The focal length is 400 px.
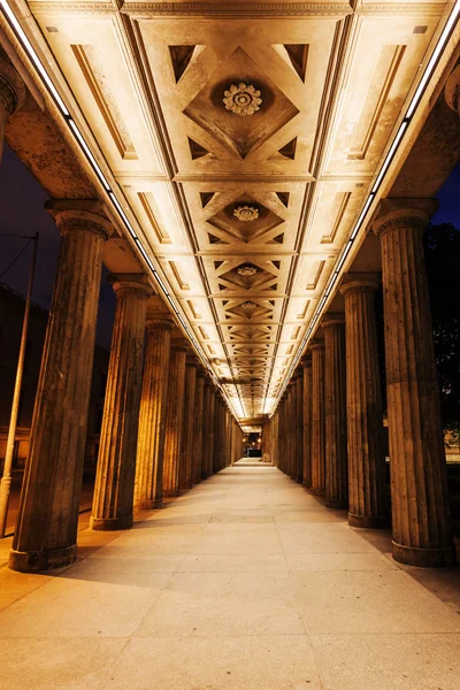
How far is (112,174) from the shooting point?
701 cm

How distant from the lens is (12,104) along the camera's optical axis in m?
4.42

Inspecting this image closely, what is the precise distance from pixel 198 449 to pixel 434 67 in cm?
1761

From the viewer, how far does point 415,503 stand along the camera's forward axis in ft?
19.4

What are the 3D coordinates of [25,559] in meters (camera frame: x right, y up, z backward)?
(-2.77, -2.91, -5.42)

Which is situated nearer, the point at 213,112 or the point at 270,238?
the point at 213,112

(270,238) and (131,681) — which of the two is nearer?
(131,681)

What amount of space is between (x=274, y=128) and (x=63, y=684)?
683 centimetres

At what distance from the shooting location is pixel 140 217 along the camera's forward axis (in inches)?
331

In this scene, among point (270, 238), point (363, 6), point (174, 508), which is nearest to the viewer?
point (363, 6)

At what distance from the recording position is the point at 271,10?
14.4 ft

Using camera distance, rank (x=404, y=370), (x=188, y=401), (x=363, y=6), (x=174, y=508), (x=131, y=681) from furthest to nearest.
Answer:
(x=188, y=401) → (x=174, y=508) → (x=404, y=370) → (x=363, y=6) → (x=131, y=681)

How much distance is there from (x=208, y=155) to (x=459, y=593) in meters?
7.03

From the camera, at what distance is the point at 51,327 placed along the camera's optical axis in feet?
20.8

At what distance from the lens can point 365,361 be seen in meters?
9.27

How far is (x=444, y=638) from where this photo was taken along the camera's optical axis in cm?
349

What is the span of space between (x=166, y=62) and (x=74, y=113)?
1.53m

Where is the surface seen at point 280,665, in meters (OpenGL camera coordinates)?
(0.38, -2.43, -3.03)

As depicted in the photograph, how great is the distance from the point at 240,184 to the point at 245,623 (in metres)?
6.64

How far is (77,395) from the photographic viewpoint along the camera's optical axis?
20.6ft

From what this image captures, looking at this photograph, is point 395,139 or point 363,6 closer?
point 363,6

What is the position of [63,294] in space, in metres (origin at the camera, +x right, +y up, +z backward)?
(-2.66, 0.80, -6.40)

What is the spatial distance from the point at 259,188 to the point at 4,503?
300 inches
